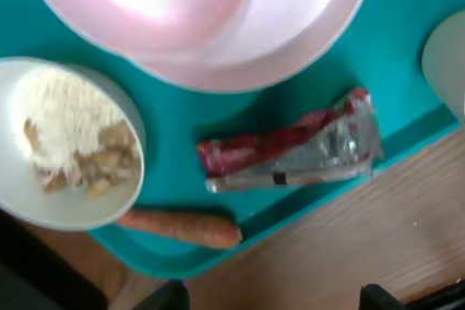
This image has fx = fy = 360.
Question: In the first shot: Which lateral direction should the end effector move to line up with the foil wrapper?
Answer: right

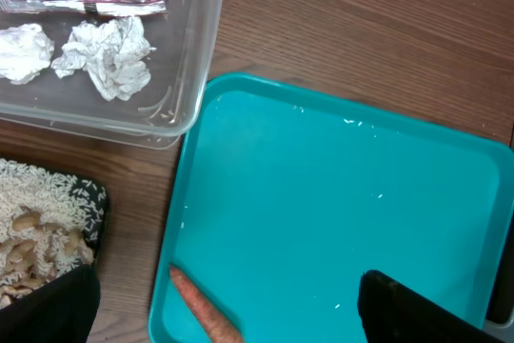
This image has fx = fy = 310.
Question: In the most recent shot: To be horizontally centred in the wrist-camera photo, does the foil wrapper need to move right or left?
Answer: right

